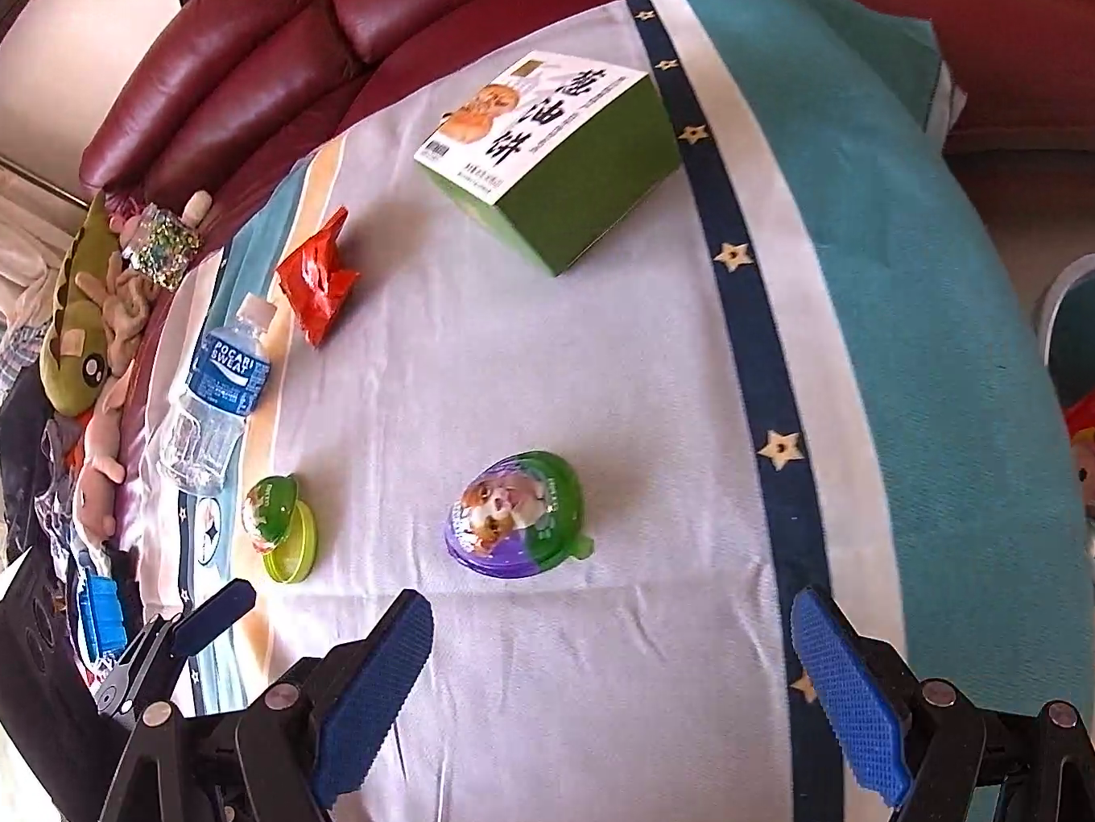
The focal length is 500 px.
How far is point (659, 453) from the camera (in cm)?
19.4
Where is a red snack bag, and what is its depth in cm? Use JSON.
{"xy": [320, 281], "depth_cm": 27.3}
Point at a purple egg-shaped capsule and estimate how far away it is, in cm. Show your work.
Pixel: (515, 516)
Edges: (501, 461), (527, 577)
Apparent size = sqrt((527 - 501)^2 + (577 - 461)^2) = 119 px
Actual size: about 4.8 cm
Depth = focal length * actual size / apparent size = 500 * 4.8 / 119 = 20.2 cm
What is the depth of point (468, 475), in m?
0.22
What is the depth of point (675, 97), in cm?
23.5
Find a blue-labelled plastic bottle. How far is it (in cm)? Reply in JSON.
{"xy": [213, 401], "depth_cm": 26.6}
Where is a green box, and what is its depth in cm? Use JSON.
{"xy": [551, 157], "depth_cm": 17.5}
